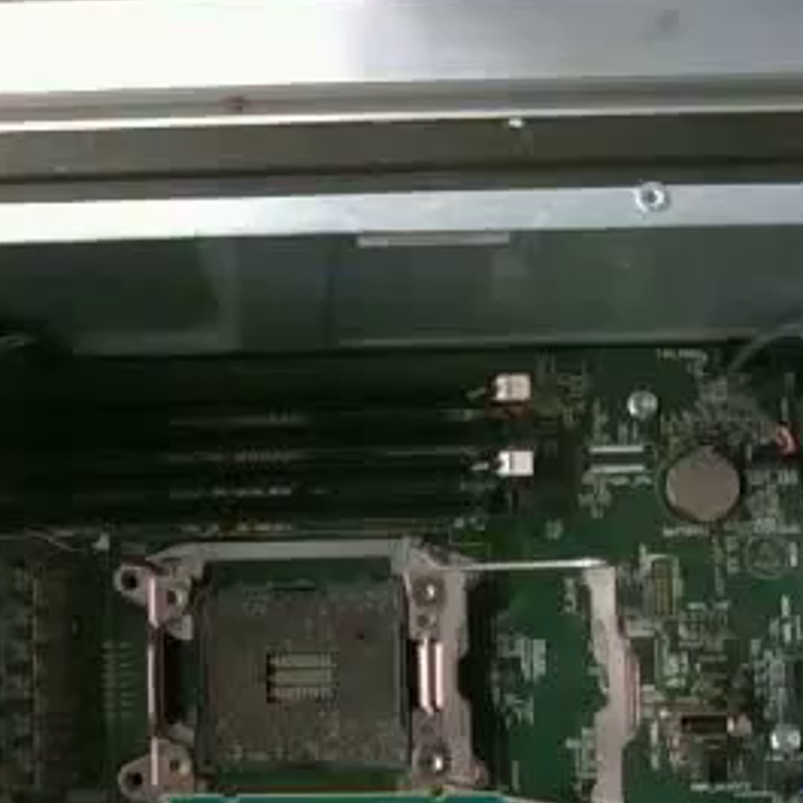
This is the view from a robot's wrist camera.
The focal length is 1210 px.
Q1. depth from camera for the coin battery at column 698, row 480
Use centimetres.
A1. Roughly 33.4 centimetres from the viewpoint.

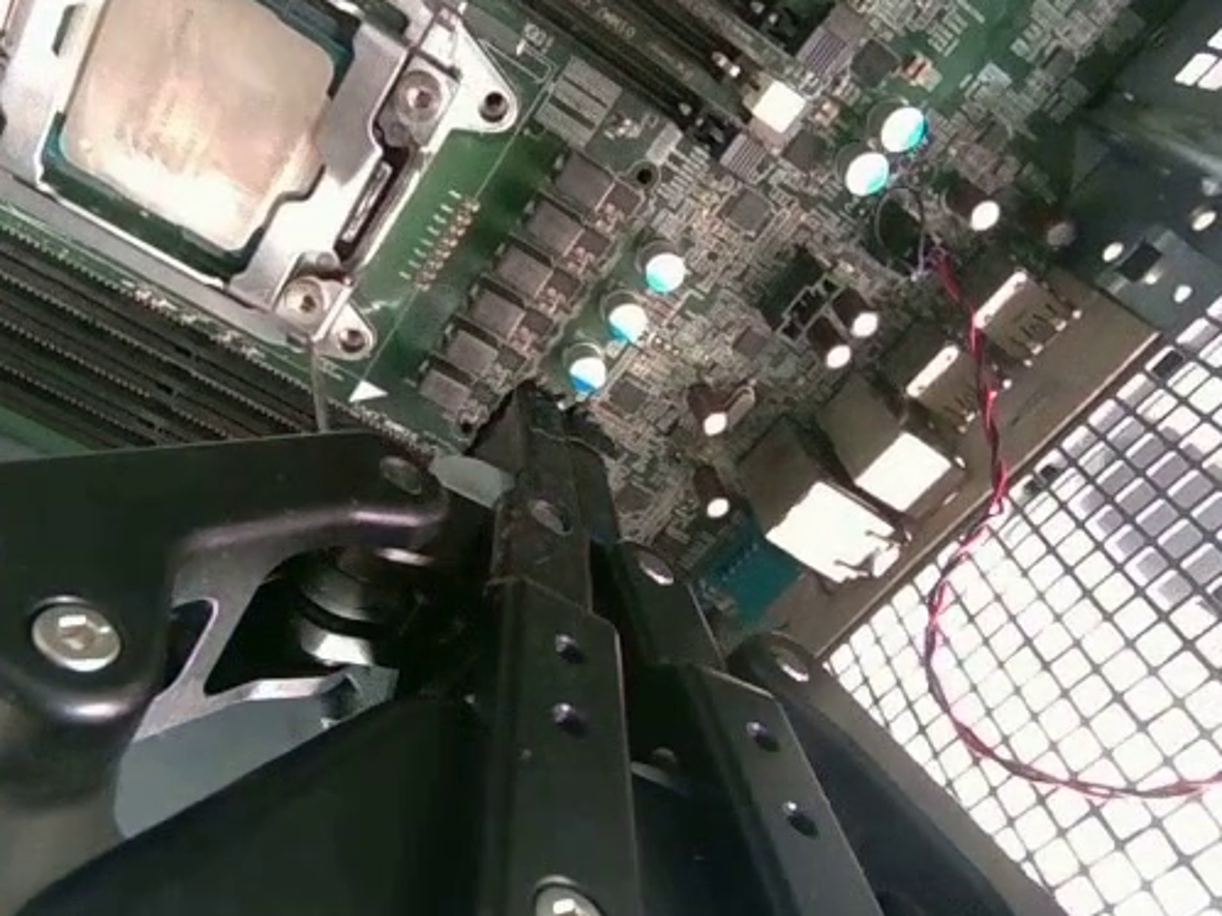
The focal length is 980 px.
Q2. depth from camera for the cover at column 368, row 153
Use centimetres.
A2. Roughly 18.0 centimetres from the viewpoint.

